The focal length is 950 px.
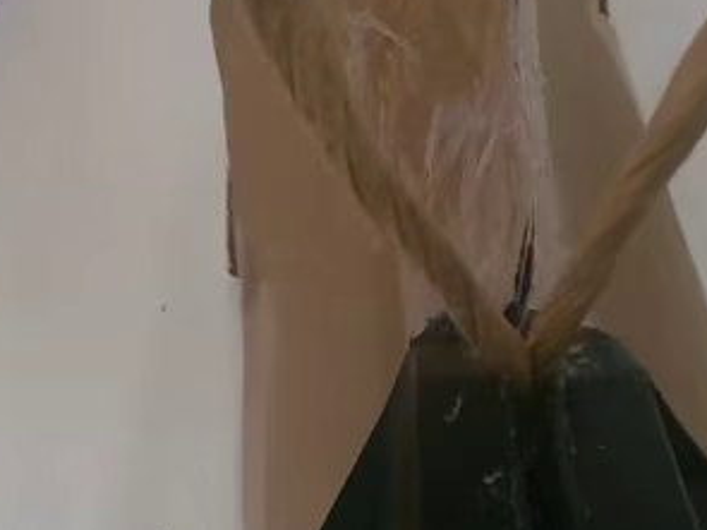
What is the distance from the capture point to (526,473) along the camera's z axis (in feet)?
0.22

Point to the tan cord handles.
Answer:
(689, 104)

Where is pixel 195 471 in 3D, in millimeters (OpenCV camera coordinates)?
(-38, 51, 235)

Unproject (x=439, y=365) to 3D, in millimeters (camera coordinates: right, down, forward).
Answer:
(7, 8, 76)

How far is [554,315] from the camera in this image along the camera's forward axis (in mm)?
81

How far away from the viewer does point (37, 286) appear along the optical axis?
0.926ft

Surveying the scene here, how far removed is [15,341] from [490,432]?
232mm

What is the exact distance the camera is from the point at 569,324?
3.16 inches

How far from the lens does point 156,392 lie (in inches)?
9.85

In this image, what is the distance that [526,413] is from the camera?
72mm

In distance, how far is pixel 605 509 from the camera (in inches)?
2.45

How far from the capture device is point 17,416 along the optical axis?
0.26 meters

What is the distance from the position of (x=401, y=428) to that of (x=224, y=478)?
0.17 m
